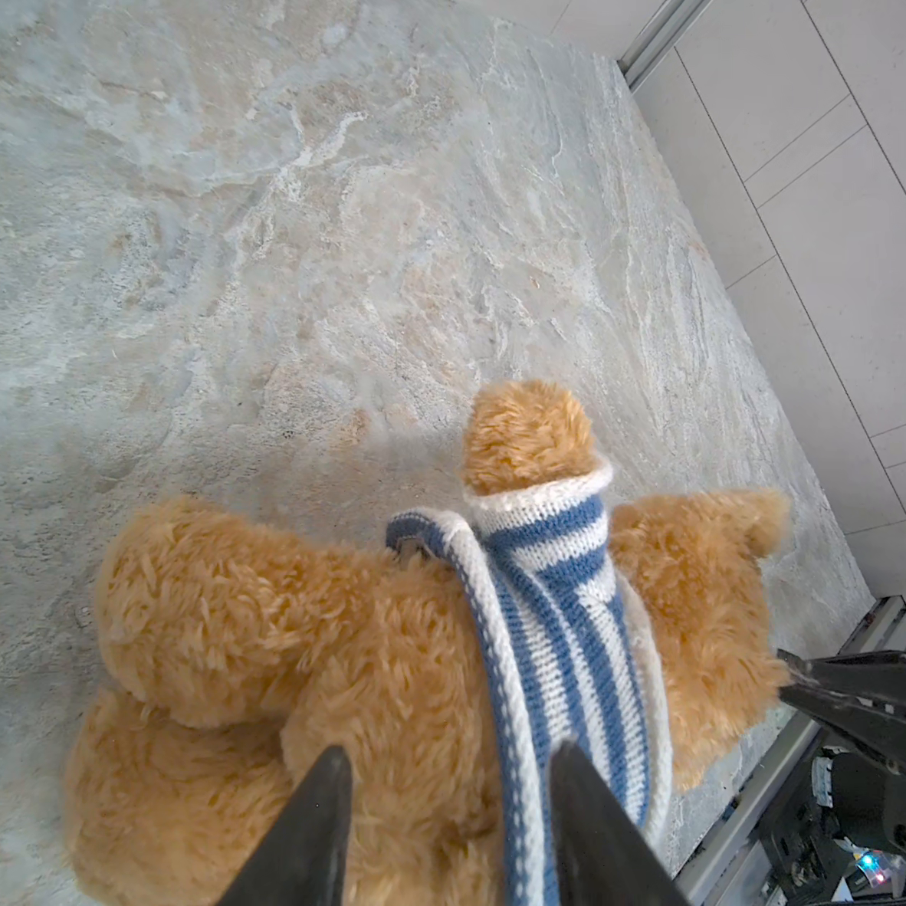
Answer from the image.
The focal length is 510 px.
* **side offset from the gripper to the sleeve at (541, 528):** right: 2.9 cm
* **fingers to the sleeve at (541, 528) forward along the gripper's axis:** 6.8 cm
